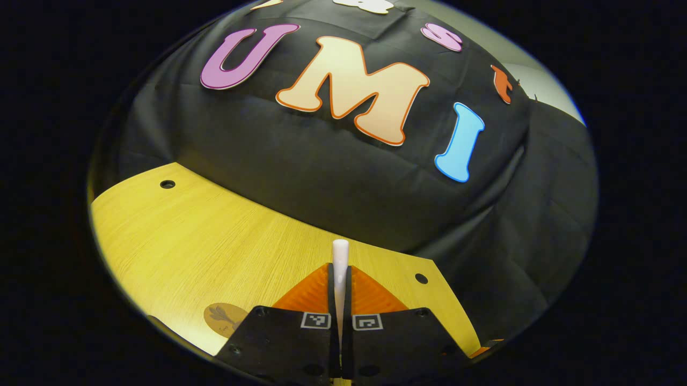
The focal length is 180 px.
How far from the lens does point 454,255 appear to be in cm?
66.2

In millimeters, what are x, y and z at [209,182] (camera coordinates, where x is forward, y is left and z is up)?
(457, 458, 56)

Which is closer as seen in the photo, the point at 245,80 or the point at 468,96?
the point at 245,80

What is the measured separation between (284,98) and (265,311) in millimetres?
460

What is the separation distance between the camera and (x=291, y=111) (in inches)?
14.51

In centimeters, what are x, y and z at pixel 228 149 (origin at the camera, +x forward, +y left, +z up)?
(40.3, 33.3, 15.6)

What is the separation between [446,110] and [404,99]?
151 mm

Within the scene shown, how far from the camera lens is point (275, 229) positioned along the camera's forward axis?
438 mm

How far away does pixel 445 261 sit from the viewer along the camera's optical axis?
67.0 centimetres

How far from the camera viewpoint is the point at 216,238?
0.973 ft

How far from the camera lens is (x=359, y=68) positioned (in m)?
0.32

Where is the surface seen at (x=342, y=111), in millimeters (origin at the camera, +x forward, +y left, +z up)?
(380, 1, 241)

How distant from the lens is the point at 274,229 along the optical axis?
0.44 m

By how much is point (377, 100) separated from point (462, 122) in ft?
0.98

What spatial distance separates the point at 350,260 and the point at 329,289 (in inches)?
14.87

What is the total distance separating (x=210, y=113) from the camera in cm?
33.2

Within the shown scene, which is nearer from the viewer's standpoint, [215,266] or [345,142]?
[215,266]

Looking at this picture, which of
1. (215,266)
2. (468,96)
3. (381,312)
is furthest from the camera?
(468,96)

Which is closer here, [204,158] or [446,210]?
[204,158]

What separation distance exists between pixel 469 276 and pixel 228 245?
1008 mm

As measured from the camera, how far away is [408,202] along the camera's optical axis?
0.51 m

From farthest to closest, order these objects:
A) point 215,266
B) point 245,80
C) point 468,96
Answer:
point 468,96
point 245,80
point 215,266

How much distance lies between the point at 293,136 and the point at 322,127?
79 mm
